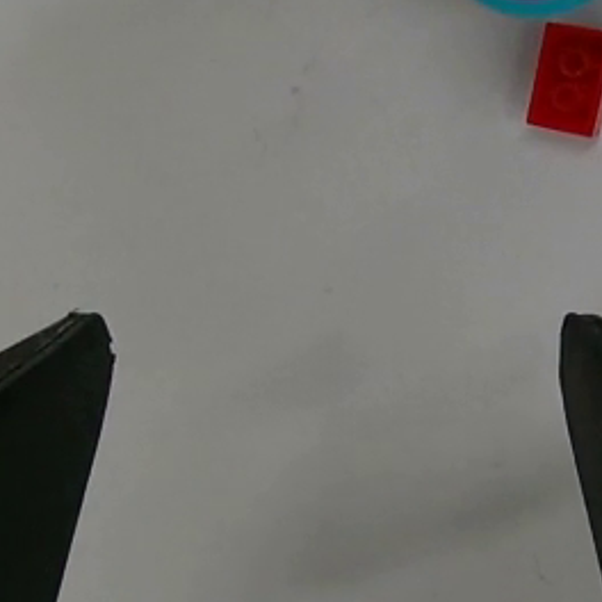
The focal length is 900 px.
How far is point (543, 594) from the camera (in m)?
0.241
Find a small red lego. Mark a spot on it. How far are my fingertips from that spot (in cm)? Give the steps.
Where the fingertips would meet: at (327, 333), depth ≈ 14.9 cm
Small red lego: at (575, 62), depth ≈ 20.3 cm
Ahead = object depth − fingertip depth = 20.3 − 14.9 = 5.4 cm
Right of the fingertips ≈ 5.4 cm
Down from the fingertips ≈ -5.6 cm
Straight-line distance = √(ahead² + right² + down²) = √(5.4² + 5.4² + (-5.6)²) = 9.5 cm
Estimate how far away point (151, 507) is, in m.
0.292
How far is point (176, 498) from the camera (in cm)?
28.7
